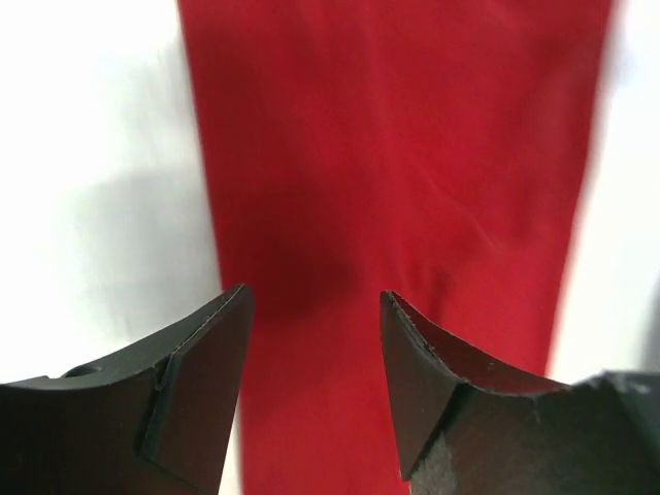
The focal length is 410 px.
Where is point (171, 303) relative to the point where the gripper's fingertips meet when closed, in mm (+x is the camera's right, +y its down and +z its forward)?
(-54, 2, 3)

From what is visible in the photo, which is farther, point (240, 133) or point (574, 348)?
point (574, 348)

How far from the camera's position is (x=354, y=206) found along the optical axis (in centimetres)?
17.6

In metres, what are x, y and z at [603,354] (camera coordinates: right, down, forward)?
(0.229, 0.085, 0.332)

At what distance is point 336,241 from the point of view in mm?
178

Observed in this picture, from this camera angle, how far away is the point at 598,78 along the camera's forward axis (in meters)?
0.232

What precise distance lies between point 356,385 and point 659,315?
0.325 m

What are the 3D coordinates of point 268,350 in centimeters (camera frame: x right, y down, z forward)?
(-2.6, 4.3, 17.7)

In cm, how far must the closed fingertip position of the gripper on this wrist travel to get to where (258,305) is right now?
3.1

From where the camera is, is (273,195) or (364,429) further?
(364,429)

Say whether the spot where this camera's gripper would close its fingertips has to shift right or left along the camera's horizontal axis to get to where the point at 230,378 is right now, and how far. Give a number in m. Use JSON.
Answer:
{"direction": "left", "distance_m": 0.024}

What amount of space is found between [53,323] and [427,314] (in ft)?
0.546

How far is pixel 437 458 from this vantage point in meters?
0.071

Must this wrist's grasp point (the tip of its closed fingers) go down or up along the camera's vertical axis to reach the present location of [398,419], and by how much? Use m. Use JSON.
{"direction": "down", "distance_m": 0.029}

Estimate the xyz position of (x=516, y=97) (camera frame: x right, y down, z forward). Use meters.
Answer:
(0.095, -0.078, 0.203)

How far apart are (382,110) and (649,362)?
39.0 cm

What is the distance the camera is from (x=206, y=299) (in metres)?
0.158

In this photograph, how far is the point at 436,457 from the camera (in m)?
0.072

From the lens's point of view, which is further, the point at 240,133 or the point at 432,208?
the point at 432,208

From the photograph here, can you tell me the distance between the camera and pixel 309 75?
151 millimetres

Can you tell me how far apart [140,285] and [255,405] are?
0.077 metres

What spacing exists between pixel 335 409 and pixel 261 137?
0.138 metres

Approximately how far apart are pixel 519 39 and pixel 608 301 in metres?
0.223

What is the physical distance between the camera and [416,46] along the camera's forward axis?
0.169m

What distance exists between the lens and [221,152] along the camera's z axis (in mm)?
145

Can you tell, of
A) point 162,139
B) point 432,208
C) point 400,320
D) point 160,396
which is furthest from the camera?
point 432,208

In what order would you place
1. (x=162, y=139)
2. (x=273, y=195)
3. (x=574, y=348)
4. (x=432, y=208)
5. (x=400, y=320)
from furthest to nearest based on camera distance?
(x=574, y=348) > (x=432, y=208) > (x=273, y=195) > (x=162, y=139) > (x=400, y=320)
